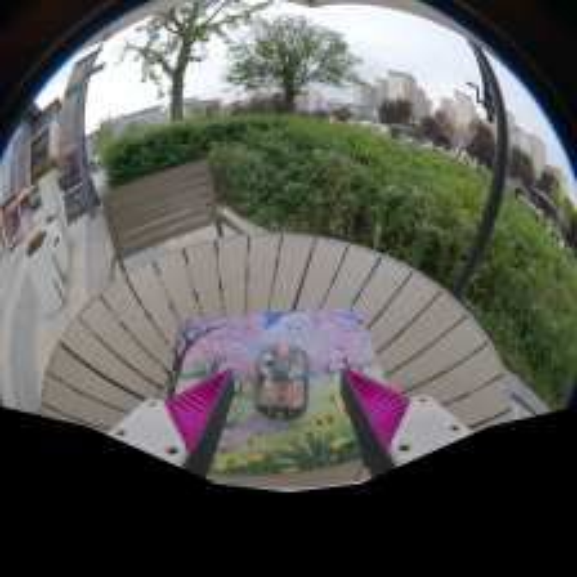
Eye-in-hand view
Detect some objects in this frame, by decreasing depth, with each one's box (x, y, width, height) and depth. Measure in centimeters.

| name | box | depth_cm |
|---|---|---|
| brown slatted chair | [103, 160, 142, 113] | 80.5 |
| colorful floral mouse pad | [175, 309, 211, 165] | 19.7 |

